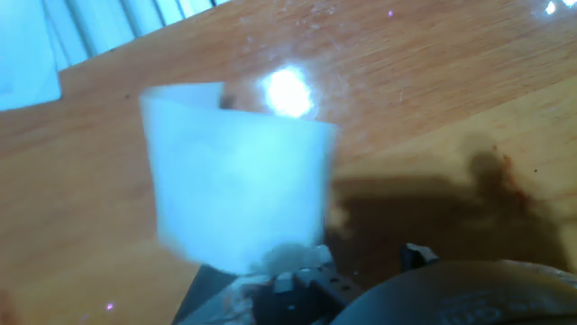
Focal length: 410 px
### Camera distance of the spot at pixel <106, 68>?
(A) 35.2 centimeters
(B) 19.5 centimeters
(A) 35.2 centimeters

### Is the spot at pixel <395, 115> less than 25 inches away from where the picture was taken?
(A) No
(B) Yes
(B) Yes

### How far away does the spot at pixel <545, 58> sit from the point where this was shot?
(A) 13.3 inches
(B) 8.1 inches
(A) 13.3 inches

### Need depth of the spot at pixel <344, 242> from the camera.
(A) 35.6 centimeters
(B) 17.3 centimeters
(A) 35.6 centimeters

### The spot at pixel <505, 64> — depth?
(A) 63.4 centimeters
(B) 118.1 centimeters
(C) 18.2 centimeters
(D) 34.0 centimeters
(D) 34.0 centimeters

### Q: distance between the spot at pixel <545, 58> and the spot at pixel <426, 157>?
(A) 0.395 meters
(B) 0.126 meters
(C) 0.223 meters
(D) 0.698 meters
(B) 0.126 meters

